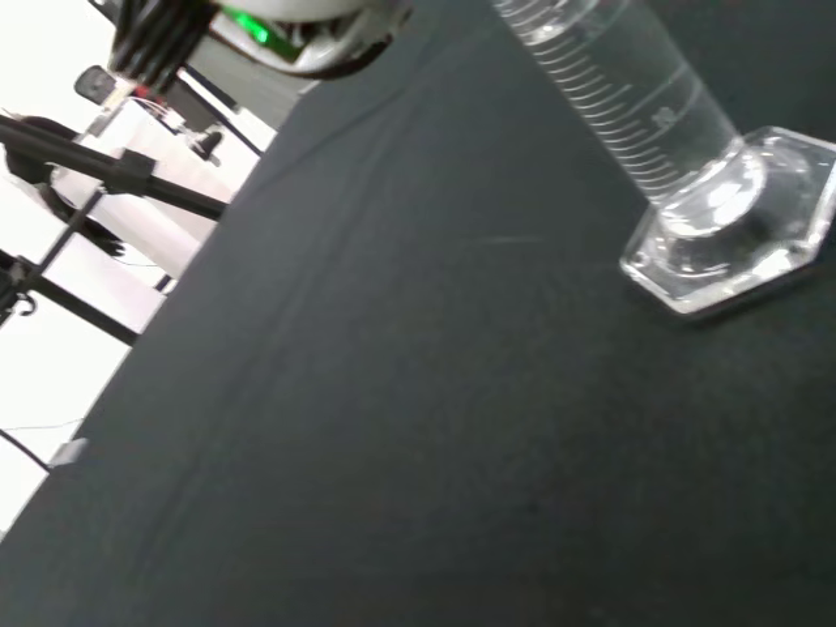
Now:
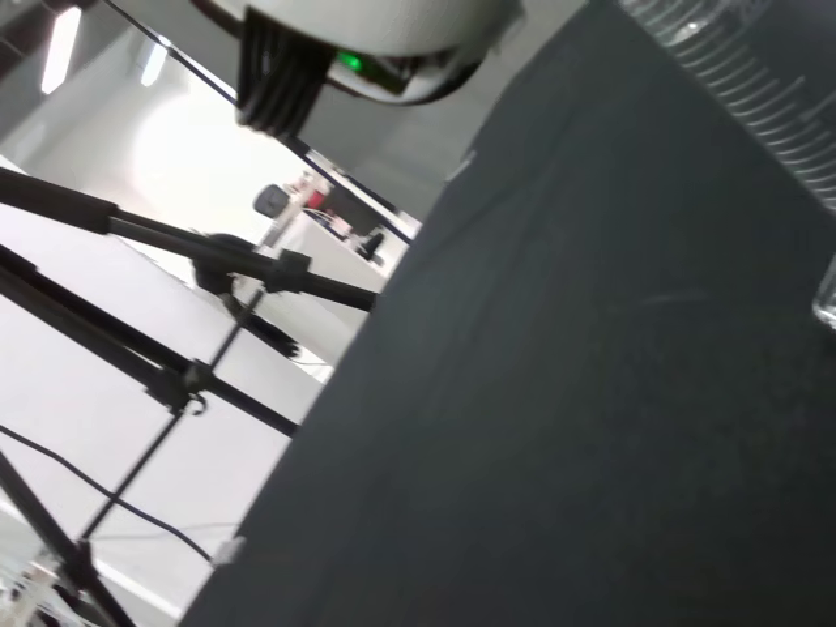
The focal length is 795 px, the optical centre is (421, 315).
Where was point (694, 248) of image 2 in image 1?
[532, 198]
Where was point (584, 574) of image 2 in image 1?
[425, 469]
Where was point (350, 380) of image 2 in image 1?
[199, 287]
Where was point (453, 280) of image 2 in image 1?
[309, 199]
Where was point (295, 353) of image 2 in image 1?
[120, 252]
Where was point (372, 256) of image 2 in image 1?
[210, 156]
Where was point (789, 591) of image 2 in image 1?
[582, 480]
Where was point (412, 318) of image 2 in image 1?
[265, 233]
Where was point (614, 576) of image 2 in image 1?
[450, 470]
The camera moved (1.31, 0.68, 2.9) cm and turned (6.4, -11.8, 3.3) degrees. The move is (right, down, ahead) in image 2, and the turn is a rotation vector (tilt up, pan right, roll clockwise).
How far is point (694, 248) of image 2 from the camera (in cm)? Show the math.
In image 1: (532, 198)
Lens distortion: small
Without the rotation = (532, 198) rotated by (-6.4, 11.8, -3.3) degrees = (699, 273)
Disparity in y = 273 - 248 = 25 px
Pixels from centre = 273 - 315 = -42 px
Depth = (focal length · move down - pixels from centre · move ahead) / disparity = (795 · 0.68 - (-42) · 2.9) / 25 = (540.6 - (-121.8)) / 25 = 662.4 / 25 = 26.5 cm
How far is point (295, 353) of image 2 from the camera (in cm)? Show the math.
In image 1: (120, 252)
Lens distortion: small
Without the rotation = (120, 252) rotated by (-6.4, 11.8, -3.3) degrees = (296, 354)
Disparity in x = 296 - 295 = 1 px, too small to triangulate
Depth ≈ 348.9 cm
